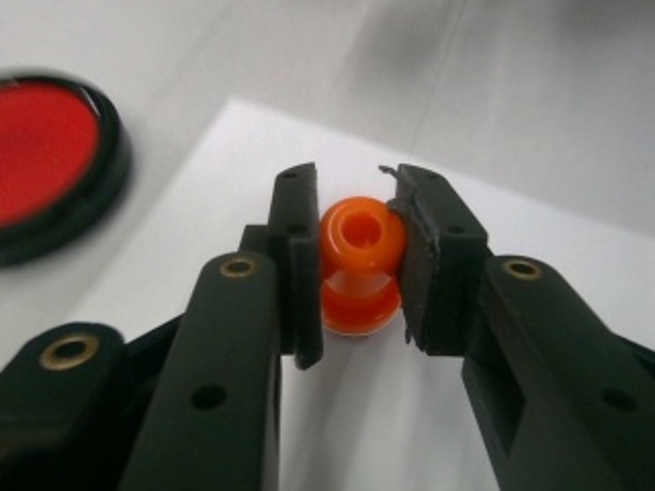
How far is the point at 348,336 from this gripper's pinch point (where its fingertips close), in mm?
28

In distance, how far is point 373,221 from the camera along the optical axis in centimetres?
9.8

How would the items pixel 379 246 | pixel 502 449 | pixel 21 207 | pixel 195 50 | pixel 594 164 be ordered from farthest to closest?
pixel 195 50 > pixel 594 164 > pixel 21 207 > pixel 379 246 > pixel 502 449

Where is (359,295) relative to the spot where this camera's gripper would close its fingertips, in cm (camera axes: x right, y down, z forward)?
(0.3, 1.6, -0.5)

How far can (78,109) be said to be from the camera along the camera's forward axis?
13.9 centimetres

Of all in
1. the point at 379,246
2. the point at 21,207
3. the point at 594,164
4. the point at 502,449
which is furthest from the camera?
the point at 594,164

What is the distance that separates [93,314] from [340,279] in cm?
6.9

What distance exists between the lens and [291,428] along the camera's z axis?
0.343ft

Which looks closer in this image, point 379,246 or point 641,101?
point 379,246

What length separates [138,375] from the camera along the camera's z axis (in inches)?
2.54

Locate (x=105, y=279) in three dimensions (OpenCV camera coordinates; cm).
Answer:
(-6.2, 0.9, 12.4)

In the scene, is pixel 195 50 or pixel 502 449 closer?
pixel 502 449

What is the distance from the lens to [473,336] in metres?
0.079

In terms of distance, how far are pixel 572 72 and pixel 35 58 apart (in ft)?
0.674

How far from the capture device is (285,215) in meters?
0.081

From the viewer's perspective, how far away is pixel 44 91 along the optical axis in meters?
0.143

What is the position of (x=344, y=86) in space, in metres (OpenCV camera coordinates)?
(0.006, -0.058, 0.163)

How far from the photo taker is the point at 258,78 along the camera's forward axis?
164 mm

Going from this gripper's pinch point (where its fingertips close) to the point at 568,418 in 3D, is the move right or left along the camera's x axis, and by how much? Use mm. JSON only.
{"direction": "right", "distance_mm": 22}

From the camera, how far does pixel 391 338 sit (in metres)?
0.113

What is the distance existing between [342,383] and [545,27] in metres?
0.166

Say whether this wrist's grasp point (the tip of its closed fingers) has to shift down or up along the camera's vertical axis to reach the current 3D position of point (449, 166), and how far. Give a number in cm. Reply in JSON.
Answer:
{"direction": "up", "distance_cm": 2.1}

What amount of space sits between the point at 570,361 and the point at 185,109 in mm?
144

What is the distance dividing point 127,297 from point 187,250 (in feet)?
0.067

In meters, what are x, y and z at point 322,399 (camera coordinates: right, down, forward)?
(-0.001, 0.038, 0.108)

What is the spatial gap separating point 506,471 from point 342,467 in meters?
0.044
